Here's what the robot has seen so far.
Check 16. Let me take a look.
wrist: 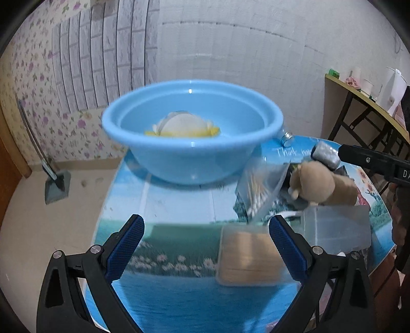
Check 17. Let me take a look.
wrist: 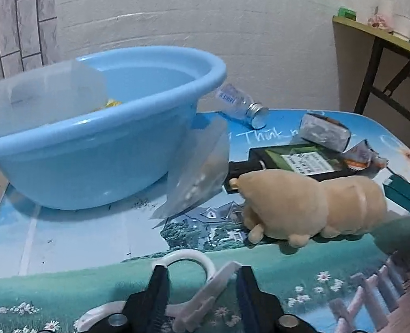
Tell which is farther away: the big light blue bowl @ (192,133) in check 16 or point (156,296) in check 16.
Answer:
For the big light blue bowl @ (192,133) in check 16 versus point (156,296) in check 16, the deeper object is the big light blue bowl @ (192,133) in check 16.
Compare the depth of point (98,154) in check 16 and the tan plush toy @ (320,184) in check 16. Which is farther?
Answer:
Measured from the camera, the farther of point (98,154) in check 16 and the tan plush toy @ (320,184) in check 16 is point (98,154) in check 16.
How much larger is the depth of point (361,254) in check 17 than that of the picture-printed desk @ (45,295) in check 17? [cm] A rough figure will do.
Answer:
Along the optical axis, point (361,254) in check 17 lies beyond the picture-printed desk @ (45,295) in check 17 by 3 cm.
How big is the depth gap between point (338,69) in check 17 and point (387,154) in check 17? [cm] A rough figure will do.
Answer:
Compared with point (387,154) in check 17, point (338,69) in check 17 is farther from the lens by 55 cm.
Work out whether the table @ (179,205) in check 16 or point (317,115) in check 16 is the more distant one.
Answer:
Of the pair the table @ (179,205) in check 16 and point (317,115) in check 16, the one farther out is point (317,115) in check 16.
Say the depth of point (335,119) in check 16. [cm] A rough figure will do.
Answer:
From the lens, point (335,119) in check 16 is about 78 cm away.
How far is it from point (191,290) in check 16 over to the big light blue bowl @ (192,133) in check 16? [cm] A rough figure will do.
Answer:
As the crow flies, point (191,290) in check 16 to the big light blue bowl @ (192,133) in check 16 is 18 cm.
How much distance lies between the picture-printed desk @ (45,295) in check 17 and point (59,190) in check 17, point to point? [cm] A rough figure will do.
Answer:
The vector from the picture-printed desk @ (45,295) in check 17 to point (59,190) in check 17 has a length of 7 cm.
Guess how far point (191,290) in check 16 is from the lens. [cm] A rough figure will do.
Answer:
In camera coordinates, point (191,290) in check 16 has a depth of 12 cm.
